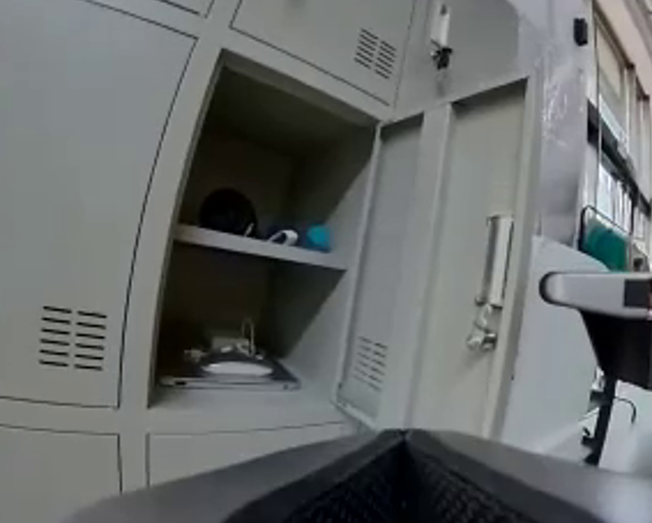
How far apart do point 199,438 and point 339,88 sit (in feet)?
1.594

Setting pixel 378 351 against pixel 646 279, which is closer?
pixel 646 279

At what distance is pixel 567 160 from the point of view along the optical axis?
877 mm

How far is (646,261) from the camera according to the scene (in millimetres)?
1995

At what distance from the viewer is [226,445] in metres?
0.410

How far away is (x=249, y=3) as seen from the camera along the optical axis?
39.4cm

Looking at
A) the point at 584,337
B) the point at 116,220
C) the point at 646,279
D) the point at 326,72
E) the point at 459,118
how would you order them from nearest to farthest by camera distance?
1. the point at 646,279
2. the point at 116,220
3. the point at 459,118
4. the point at 326,72
5. the point at 584,337

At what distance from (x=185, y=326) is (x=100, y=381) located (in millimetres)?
340

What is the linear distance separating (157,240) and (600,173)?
3.928 metres

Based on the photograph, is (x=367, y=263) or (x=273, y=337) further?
(x=273, y=337)

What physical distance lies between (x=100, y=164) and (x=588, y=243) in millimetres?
2432

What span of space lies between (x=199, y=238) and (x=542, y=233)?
2.690 feet

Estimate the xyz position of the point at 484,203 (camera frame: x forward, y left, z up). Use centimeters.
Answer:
(35.5, -17.4, 6.6)

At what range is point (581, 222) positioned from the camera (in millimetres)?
1899

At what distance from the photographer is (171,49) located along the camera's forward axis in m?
0.359

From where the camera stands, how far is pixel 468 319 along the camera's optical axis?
1.157 feet

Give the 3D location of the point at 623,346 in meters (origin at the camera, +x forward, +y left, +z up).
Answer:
(0.200, -0.224, -0.067)

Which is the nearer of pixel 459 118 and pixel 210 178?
pixel 459 118

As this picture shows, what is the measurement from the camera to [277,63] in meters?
0.418

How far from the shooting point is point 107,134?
1.110 ft

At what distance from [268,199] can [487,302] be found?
1.676ft

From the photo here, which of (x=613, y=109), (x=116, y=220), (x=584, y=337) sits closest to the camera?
(x=116, y=220)

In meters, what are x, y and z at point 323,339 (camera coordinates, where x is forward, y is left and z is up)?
(0.574, 0.006, -0.129)
